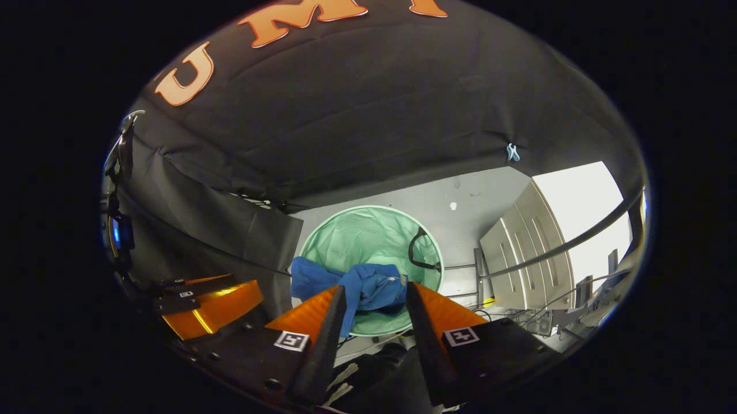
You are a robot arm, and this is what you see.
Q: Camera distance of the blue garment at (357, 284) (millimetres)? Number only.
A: 545
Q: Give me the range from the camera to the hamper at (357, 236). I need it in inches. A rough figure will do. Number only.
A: 30
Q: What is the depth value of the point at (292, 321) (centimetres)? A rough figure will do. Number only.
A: 8
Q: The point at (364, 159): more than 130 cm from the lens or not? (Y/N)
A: N
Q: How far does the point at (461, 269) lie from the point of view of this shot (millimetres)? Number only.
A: 871
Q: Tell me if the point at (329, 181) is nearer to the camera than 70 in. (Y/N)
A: Y
